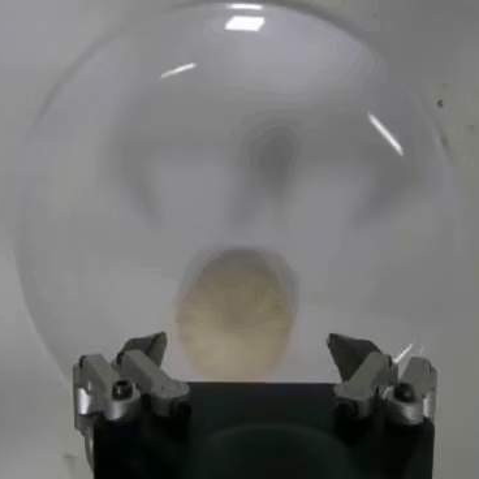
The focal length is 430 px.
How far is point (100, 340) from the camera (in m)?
0.313
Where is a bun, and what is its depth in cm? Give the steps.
Pixel: (233, 313)
Edges: (177, 313), (292, 313)
Apparent span = 292 - 177 = 115 px
Physical span ≈ 8.6 cm
Distance = focal length · physical span / apparent span = 430 · 8.6 / 115 = 32.2 cm
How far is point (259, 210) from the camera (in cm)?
32.1
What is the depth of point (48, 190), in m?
0.306
